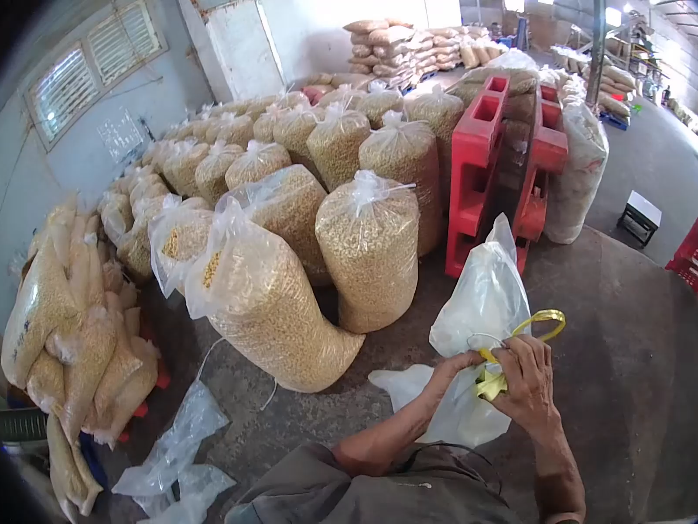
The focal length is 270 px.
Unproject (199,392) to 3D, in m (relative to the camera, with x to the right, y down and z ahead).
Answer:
(-1.081, 0.908, 1.528)

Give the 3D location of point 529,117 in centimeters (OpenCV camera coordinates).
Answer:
(146.7, -121.9, 162.1)

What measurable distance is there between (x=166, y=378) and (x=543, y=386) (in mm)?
2503

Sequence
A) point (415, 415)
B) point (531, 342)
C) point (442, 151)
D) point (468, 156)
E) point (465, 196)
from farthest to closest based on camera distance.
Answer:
1. point (442, 151)
2. point (465, 196)
3. point (468, 156)
4. point (415, 415)
5. point (531, 342)

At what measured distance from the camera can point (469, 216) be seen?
116.3cm

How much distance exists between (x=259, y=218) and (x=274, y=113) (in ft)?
4.382

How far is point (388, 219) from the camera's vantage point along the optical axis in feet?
3.292

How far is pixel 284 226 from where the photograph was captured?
1269 millimetres

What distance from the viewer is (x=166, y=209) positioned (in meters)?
1.225

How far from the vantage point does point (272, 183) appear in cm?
139.0

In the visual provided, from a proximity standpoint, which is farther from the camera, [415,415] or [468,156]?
[468,156]

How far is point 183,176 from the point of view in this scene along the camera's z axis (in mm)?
2077

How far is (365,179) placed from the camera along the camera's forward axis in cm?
102.1

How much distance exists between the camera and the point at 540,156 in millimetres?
797

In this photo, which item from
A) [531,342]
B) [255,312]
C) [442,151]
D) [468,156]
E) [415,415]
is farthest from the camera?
[442,151]

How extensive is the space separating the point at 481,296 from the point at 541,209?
1.088 m

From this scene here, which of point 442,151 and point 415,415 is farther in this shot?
point 442,151

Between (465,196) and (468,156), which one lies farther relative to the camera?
(465,196)

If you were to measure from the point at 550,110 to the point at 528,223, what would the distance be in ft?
2.104

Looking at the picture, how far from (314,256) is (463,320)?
1.101 metres

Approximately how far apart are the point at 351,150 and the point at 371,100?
0.553 metres

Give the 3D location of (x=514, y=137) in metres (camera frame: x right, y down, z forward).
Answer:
(1.324, -1.032, 1.719)

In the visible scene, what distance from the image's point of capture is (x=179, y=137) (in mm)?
2869
